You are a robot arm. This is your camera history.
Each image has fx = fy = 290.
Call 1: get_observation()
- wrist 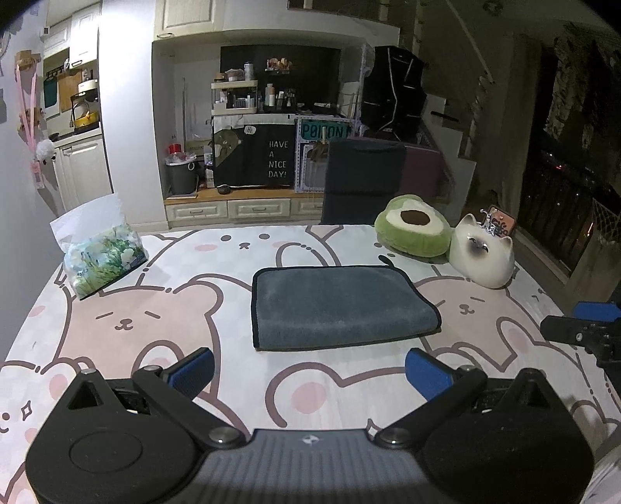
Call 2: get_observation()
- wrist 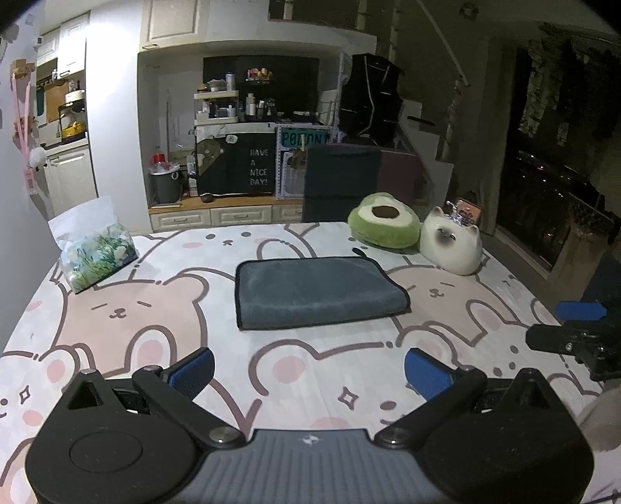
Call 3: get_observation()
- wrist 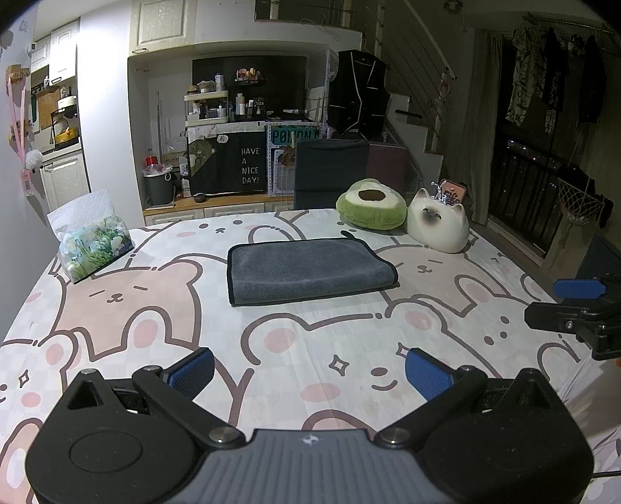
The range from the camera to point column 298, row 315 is 0.5 m.
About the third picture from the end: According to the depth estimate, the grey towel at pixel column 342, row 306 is 0.5 m from the camera.
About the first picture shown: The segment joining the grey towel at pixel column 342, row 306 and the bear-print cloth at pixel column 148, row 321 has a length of 0.3 m.
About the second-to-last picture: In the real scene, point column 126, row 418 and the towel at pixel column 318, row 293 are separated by 0.5 m, point to point.
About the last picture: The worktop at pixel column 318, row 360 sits 0.4 m from the camera.
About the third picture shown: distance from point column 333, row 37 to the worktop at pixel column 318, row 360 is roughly 2.2 m
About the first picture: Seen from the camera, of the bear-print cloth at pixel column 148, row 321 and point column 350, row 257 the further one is point column 350, row 257.
